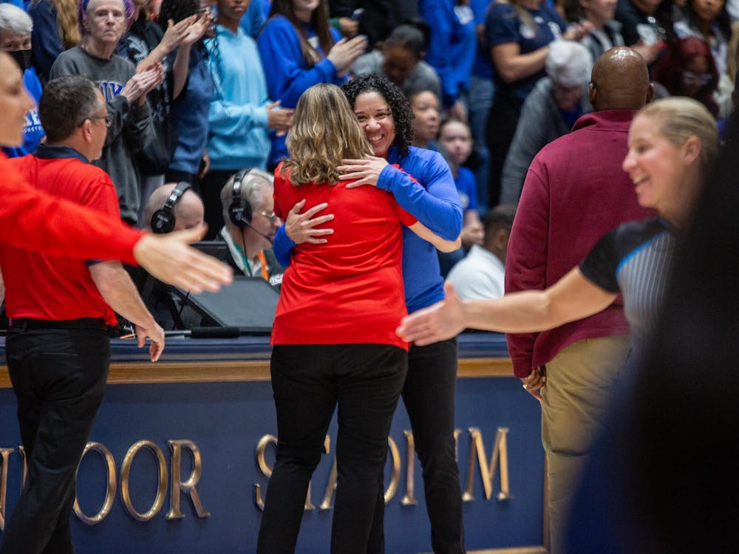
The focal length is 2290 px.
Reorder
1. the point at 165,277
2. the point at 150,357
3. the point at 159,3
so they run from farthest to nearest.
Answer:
the point at 159,3 → the point at 150,357 → the point at 165,277

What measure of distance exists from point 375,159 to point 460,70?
24.4 ft

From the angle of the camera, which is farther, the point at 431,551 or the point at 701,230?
the point at 431,551

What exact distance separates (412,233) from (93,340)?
1246mm

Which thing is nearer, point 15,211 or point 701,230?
point 701,230

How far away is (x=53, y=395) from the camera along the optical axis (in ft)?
24.6

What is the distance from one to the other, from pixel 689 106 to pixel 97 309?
3041 millimetres

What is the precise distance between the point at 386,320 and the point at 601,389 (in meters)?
0.73

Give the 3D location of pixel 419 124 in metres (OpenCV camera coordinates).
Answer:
(0.26, -0.81, 12.15)

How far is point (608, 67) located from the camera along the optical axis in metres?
7.32

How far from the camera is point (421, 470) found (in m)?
9.91

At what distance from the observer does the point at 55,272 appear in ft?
24.6

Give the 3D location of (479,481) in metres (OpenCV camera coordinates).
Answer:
(0.49, 0.90, 10.09)

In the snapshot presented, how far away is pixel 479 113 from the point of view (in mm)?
15086

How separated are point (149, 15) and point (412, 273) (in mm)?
3274

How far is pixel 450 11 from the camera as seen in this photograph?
14.8 metres

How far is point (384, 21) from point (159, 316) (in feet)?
17.5

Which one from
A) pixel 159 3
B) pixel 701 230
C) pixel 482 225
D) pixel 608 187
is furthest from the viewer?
pixel 482 225

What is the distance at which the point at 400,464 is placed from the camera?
9750 millimetres

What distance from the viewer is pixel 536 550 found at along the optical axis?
10.4 metres

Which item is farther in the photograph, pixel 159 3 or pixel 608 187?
pixel 159 3

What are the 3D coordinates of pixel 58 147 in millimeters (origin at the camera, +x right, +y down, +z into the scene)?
(-1026, -428, 7559)

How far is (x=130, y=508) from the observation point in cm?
884
